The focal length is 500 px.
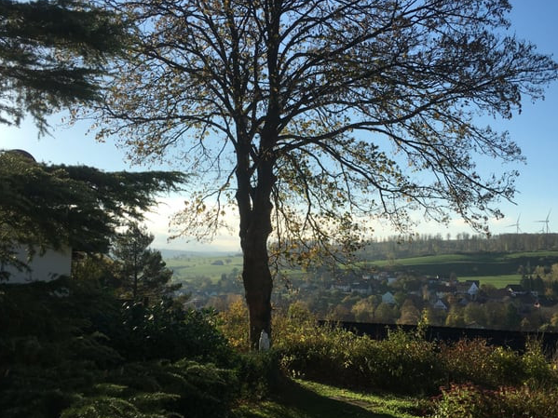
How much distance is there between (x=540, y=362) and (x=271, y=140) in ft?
23.9

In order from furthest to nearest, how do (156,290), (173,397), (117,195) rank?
(156,290) > (117,195) > (173,397)

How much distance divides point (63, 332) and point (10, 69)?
9.40 ft

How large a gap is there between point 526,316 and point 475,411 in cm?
1511

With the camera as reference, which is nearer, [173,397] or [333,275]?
[173,397]

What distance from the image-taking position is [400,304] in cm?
2119

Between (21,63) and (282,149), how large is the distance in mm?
6963

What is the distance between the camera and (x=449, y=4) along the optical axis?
35.5 feet

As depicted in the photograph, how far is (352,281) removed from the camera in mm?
17112

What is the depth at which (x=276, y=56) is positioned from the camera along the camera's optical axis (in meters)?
11.9

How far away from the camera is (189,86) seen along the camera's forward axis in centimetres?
1218

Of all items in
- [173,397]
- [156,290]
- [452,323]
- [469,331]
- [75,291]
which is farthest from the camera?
[156,290]

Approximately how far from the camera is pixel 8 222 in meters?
5.16

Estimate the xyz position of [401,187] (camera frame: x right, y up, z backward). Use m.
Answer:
(2.80, 0.49, -11.29)

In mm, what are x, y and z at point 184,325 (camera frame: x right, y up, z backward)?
(-1372, -1705, -7351)

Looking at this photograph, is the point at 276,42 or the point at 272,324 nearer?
the point at 276,42

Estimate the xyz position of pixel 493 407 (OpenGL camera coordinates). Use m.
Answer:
(2.98, -2.76, -6.79)

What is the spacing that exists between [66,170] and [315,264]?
732cm

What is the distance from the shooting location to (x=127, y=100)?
1212cm

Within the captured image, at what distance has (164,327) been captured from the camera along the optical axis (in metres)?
7.01

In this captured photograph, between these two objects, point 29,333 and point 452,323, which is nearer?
point 29,333

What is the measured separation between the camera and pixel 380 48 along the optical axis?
10.9m

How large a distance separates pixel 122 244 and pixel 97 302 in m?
1.64
